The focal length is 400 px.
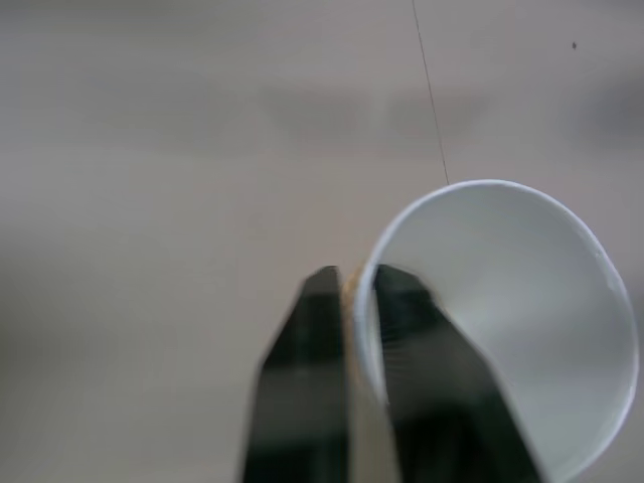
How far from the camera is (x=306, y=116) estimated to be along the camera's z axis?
18.8 cm

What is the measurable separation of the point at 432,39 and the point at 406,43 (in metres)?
0.02

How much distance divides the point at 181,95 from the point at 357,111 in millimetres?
86

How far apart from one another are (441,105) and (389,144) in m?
0.05

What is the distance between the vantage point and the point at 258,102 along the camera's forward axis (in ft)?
0.59

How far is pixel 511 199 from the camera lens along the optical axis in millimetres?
94

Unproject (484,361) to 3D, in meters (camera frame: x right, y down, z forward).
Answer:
(0.028, 0.020, 0.066)

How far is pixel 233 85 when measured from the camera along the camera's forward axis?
17.5 cm

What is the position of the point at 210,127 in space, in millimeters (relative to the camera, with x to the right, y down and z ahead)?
(-45, -49, 168)

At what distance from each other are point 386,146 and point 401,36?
7.1 centimetres

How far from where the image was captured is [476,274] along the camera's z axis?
0.426 feet

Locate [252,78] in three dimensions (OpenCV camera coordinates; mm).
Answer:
(-29, -74, 179)

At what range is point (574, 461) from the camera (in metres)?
0.08

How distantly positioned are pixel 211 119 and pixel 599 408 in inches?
6.37

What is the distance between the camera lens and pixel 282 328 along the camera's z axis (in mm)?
72

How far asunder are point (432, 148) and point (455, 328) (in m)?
0.17

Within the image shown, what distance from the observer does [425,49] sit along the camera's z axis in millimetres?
231

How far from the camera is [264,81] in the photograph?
18.2 centimetres
